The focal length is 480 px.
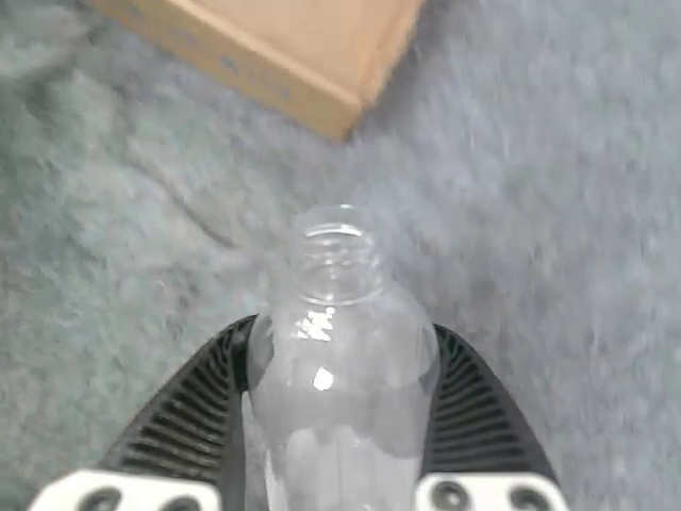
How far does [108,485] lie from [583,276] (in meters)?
0.26

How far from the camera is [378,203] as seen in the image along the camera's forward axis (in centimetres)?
25.7

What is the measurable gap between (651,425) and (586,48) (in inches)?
8.84

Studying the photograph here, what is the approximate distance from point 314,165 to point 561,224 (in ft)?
0.48

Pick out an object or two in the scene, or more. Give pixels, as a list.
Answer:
- uncapped bottle (337,266)

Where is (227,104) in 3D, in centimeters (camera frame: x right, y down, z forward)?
(-6.4, -7.8, 24.9)

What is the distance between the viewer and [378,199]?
25.8 centimetres

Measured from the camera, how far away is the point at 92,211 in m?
0.23

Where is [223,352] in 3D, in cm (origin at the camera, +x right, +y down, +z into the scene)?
(-3.1, 2.3, 11.5)

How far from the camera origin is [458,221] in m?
0.26

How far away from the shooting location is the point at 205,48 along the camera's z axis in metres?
0.21

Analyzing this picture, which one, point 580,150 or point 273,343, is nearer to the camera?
point 273,343

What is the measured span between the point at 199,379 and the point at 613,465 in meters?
0.25

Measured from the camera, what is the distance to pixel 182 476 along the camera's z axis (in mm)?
81

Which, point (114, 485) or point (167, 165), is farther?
point (167, 165)

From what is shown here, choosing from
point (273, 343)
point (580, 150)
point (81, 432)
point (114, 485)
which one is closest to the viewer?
point (114, 485)

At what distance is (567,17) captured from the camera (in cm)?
29.4

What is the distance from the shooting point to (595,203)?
282 millimetres
